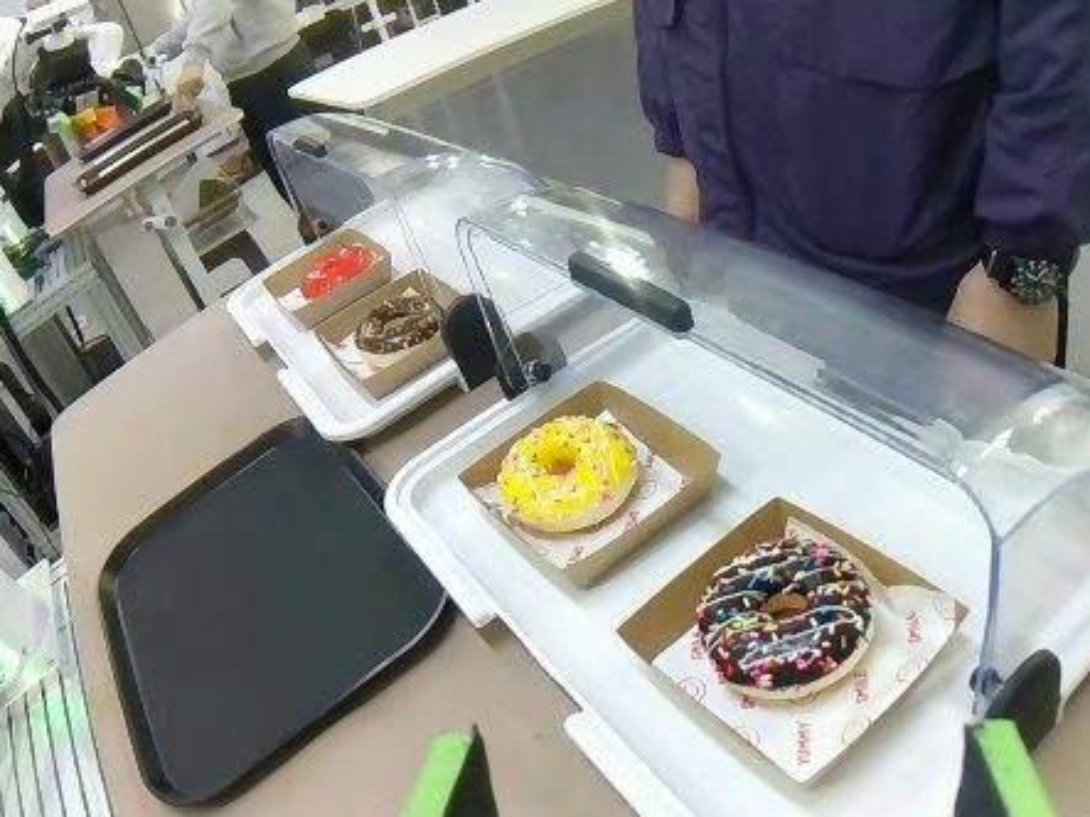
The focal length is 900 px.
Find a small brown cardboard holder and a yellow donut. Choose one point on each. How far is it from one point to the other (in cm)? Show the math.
Small brown cardboard holder: pixel (581, 557), depth: about 53.2 cm
Yellow donut: pixel (567, 478), depth: about 56.4 cm
Gap across the image: about 4.9 cm
Depth gap = 56.4 - 53.2 = 3.2 cm
Distance = sqrt(gap across the image^2 + depth gap^2) = sqrt(4.9^2 + 3.2^2) = 5.9 cm
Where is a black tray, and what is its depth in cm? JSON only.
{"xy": [264, 599], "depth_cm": 62.2}
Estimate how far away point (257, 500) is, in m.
0.71
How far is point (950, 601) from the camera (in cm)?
45.0
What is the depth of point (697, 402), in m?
0.65
